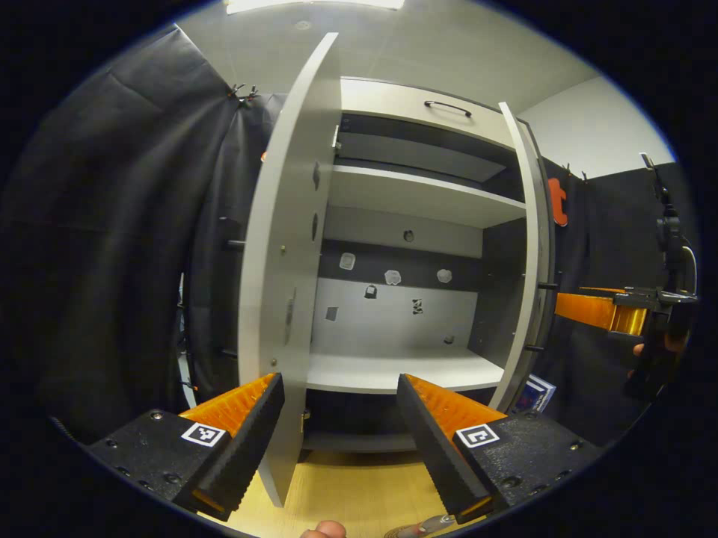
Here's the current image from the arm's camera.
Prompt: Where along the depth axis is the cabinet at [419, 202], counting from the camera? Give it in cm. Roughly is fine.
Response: 54 centimetres

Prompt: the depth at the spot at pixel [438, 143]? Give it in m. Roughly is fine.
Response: 0.48 metres

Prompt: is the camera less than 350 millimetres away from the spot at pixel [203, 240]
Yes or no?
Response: No

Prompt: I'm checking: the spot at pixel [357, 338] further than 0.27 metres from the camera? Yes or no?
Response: Yes

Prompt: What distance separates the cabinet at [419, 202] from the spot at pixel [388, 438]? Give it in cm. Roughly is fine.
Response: 63 centimetres

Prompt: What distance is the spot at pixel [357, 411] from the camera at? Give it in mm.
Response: 528 millimetres

